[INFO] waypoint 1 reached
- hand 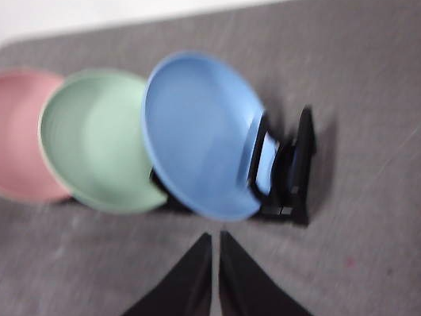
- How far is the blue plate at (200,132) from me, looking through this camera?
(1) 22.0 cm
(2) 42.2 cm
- 2
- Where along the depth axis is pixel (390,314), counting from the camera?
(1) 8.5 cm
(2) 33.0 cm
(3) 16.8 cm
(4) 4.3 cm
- 2
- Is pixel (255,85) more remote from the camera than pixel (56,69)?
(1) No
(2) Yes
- 1
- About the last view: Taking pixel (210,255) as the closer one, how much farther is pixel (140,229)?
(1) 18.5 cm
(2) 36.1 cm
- 2
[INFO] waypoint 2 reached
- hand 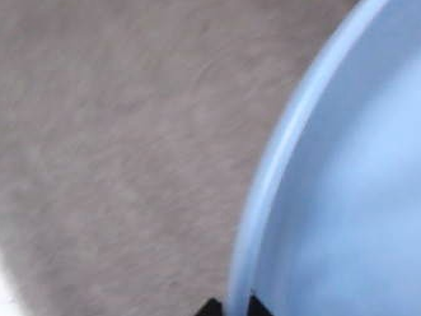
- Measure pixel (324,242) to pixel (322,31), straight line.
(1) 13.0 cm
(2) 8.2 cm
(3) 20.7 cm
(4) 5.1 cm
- 3
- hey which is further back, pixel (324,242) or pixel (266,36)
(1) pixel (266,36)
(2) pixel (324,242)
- 1
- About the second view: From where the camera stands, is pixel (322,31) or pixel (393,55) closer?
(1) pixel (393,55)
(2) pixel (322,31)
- 1
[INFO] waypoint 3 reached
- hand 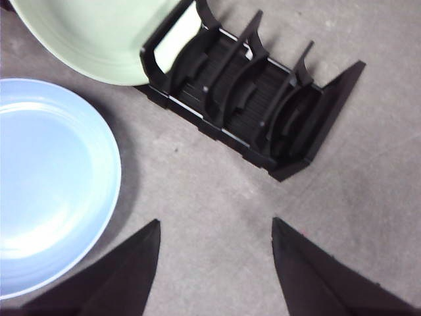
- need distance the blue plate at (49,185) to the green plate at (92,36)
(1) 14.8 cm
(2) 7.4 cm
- 1
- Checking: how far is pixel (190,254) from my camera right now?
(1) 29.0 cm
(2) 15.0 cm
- 1
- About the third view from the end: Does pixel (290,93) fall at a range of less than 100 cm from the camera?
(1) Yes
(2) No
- 1
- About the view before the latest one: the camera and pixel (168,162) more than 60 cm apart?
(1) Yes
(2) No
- 2
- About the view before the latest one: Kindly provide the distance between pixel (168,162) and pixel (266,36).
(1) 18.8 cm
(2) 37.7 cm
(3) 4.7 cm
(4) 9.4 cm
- 4
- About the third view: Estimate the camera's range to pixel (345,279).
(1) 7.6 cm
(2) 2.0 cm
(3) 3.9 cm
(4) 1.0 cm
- 1
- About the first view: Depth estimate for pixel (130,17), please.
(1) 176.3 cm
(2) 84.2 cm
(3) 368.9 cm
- 2
